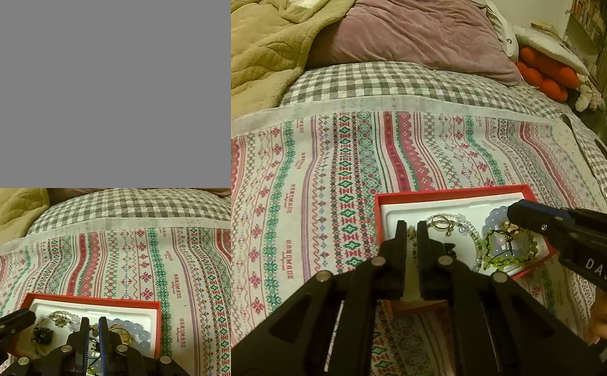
distance from camera to the box at (93,299)	15.6 cm
pixel (60,326) distance from viewpoint	15.8 cm
nearer of pixel (96,363) and pixel (48,239)	pixel (96,363)
